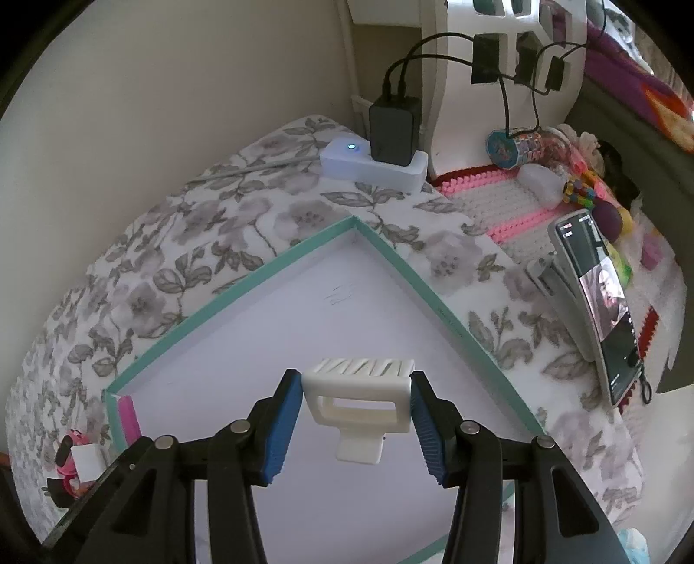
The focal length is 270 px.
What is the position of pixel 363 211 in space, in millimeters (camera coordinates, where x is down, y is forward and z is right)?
(-95, 257, 11)

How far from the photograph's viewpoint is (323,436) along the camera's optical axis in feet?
0.555

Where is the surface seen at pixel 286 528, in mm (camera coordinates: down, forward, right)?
(160, 139, -48)

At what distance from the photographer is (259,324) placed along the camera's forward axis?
0.211 meters

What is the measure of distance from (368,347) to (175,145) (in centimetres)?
43.8

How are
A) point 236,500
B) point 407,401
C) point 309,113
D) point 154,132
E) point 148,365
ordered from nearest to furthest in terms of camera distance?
point 236,500, point 407,401, point 148,365, point 154,132, point 309,113

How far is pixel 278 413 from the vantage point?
0.277 feet

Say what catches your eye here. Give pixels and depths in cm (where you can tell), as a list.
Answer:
- white power strip [373, 167]: 25.4 cm
- propped phone [598, 300]

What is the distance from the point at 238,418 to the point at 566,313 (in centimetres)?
29.5

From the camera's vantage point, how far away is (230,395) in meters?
0.187

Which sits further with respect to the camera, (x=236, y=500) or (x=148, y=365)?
(x=148, y=365)

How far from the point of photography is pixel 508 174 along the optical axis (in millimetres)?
288

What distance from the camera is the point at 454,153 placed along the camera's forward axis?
26.9 centimetres

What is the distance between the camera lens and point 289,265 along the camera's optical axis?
0.214m

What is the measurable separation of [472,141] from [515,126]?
8.5 centimetres

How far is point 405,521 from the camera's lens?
13.6cm

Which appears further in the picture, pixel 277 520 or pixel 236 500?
pixel 277 520

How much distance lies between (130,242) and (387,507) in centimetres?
46.0
